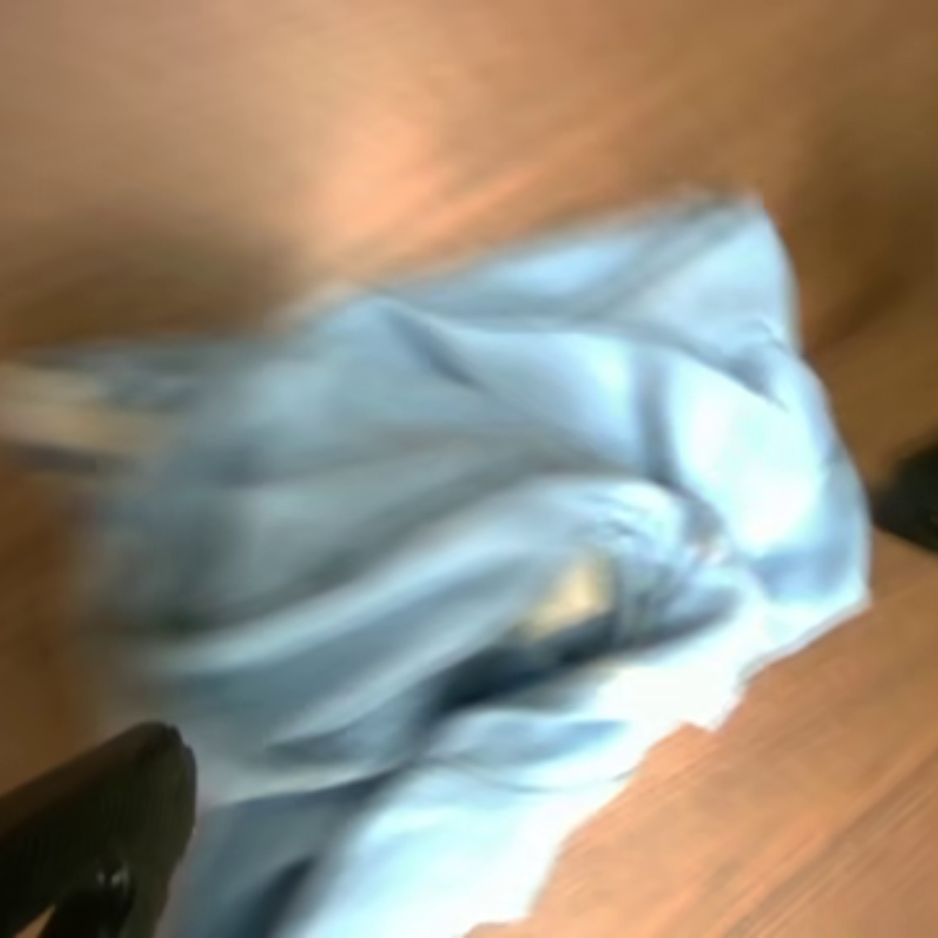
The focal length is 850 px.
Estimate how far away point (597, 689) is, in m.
0.256
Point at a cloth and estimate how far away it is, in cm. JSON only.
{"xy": [478, 525], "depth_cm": 23.7}
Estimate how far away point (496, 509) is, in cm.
24.0
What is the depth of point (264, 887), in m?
0.230
